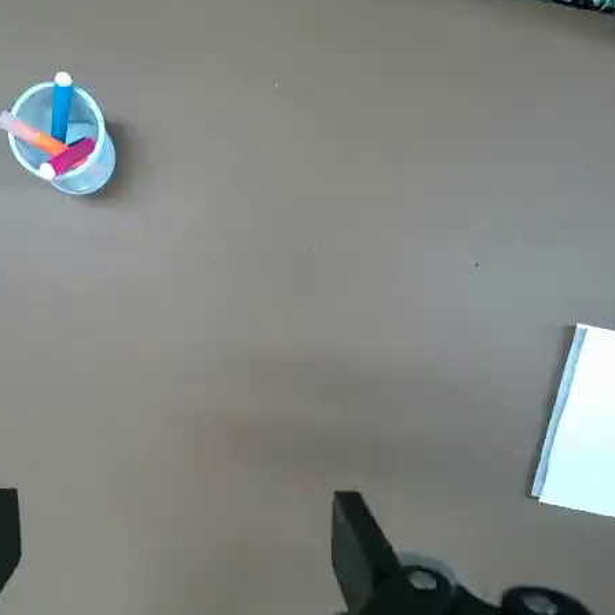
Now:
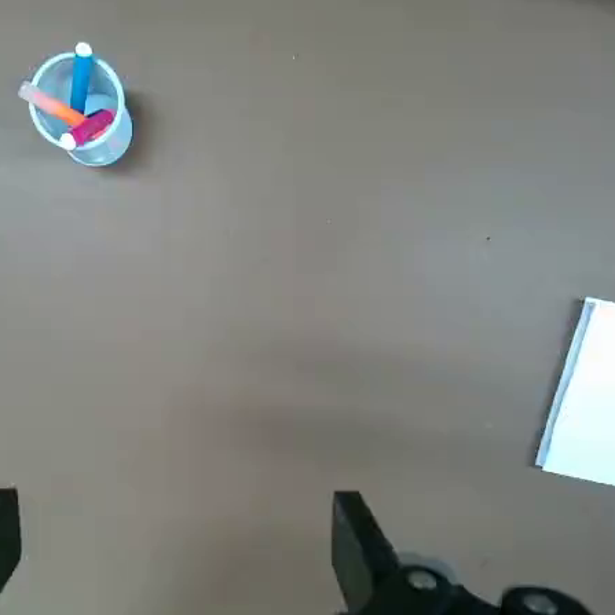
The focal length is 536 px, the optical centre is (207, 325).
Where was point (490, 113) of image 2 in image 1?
[474, 138]
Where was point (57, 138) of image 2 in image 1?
[36, 167]
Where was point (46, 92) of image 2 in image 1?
[25, 122]
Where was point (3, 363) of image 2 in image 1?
out of view
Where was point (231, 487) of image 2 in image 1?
[220, 522]
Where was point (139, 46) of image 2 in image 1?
[121, 74]
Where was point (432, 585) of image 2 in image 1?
on the gripper
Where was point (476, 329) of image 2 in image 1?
[467, 355]
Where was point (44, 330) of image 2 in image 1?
[26, 362]
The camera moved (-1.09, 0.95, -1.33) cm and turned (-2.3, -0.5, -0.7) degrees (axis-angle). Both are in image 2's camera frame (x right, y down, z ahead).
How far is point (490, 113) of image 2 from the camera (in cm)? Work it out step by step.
In image 1: (474, 138)
Lens distortion: small
With the camera's turn undone = (474, 138) rotated by (2.3, 0.5, 0.7) degrees = (486, 116)
Shift in x = 486 - 490 = -4 px, too small to triangulate
Depth ≈ 60.1 cm
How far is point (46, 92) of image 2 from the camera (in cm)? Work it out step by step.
In image 1: (25, 122)
Lens distortion: small
With the camera's turn undone = (25, 122) rotated by (2.3, 0.5, 0.7) degrees = (30, 95)
Shift in x = 30 - 46 = -16 px
Pixels from centre = 30 - 207 = -177 px
Depth = (focal length · move right - pixels from centre · move ahead) / shift = (536 · (-1.09) - (-177) · (-1.33)) / (-16) = (-584.24 - 235.41) / (-16) = -819.65 / (-16) = 51.2 cm
